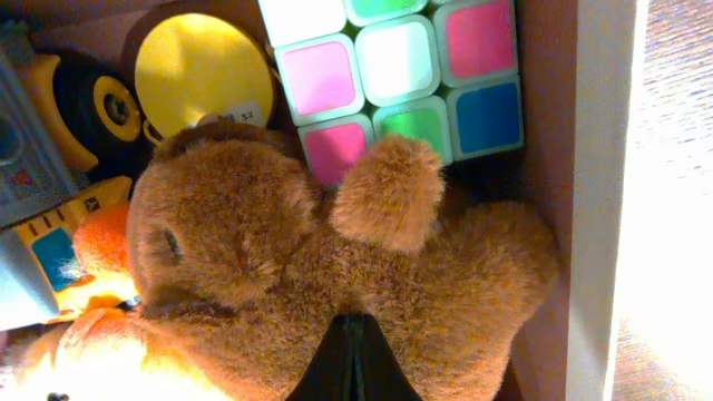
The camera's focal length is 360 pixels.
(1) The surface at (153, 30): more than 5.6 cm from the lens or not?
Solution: yes
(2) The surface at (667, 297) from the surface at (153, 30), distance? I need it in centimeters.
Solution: 25.9 cm
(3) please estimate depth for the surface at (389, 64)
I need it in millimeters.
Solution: 85 mm
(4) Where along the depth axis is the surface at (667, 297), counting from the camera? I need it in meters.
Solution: 0.182 m
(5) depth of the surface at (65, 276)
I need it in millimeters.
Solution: 101 mm
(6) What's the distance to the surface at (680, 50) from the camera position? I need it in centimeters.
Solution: 13.9 cm
